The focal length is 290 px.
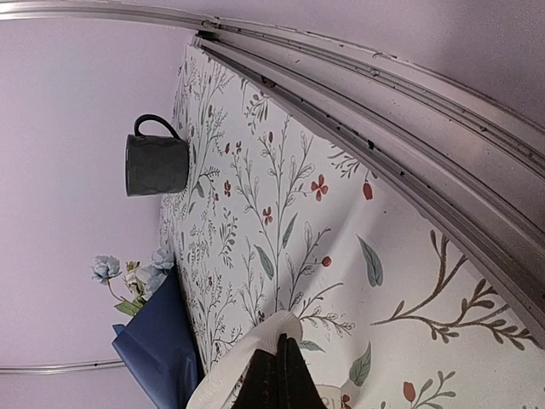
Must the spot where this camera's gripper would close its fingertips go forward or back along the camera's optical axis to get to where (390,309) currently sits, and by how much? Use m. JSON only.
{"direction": "forward", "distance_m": 0.029}

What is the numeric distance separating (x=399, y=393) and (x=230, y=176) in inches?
8.87

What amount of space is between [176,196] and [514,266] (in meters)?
0.473

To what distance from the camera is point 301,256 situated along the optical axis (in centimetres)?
18.2

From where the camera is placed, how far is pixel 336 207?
0.503ft

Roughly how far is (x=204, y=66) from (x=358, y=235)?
1.017 ft

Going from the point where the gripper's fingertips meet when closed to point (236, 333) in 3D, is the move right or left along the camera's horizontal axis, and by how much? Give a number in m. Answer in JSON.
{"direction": "left", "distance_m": 0.040}

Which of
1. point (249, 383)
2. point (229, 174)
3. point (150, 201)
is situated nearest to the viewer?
point (249, 383)

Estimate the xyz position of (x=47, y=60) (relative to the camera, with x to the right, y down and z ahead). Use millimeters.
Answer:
(-404, -254, 362)

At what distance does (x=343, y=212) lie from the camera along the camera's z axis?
0.489ft

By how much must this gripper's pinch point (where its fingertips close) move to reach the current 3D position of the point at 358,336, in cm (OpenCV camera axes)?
(4.3, 1.9, 4.6)

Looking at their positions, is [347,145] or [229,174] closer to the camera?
[347,145]

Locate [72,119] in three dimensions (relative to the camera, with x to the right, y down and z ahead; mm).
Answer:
(-387, -160, 450)

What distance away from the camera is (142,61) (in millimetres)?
455

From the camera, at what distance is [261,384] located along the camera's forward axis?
0.065 m

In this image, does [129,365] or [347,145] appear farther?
[129,365]

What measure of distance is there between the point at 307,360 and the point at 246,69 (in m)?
0.254

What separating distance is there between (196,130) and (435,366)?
363 millimetres

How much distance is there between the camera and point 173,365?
36.9 centimetres

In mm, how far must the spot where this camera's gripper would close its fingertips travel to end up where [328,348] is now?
82

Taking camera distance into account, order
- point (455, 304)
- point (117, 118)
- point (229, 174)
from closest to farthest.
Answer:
point (455, 304) < point (229, 174) < point (117, 118)

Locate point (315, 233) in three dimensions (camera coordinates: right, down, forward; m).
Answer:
(0.024, 0.018, 0.170)

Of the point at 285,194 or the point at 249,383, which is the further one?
the point at 285,194

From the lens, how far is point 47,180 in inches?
19.07

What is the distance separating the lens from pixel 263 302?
8.89 inches

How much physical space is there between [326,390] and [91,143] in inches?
22.66

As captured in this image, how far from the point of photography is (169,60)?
0.477m
